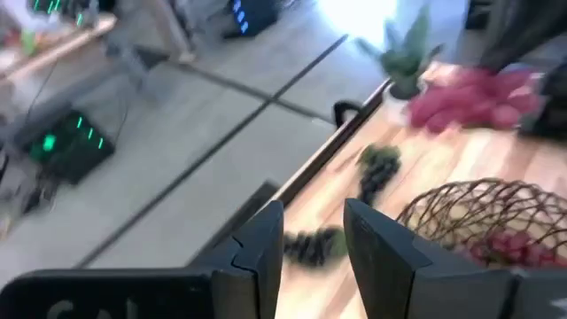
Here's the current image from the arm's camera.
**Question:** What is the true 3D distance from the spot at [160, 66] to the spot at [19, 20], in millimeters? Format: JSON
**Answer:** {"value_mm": 1448}

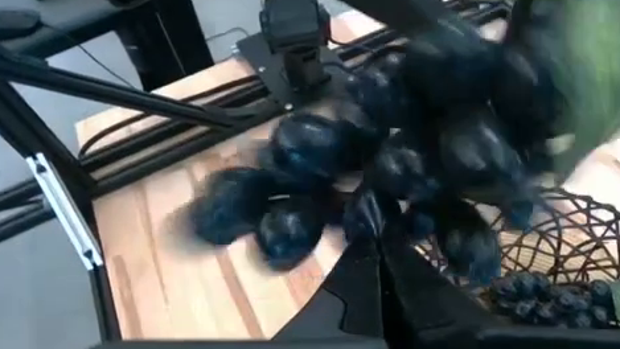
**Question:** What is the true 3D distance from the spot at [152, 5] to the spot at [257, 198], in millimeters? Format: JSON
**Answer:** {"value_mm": 911}

